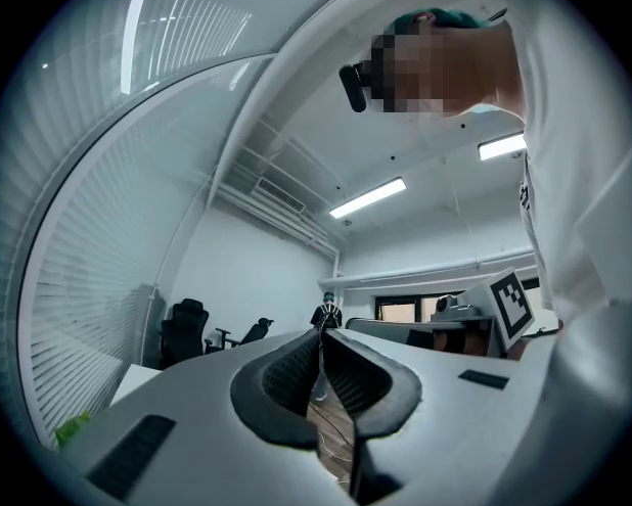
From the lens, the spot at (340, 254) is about 4.04 meters away.
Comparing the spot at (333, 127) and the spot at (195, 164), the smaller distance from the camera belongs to the spot at (195, 164).
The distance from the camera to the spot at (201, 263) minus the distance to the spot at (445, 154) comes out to 0.63 meters.
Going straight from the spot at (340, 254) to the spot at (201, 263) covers 3.11 meters.
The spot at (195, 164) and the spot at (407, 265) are 3.31 meters apart.
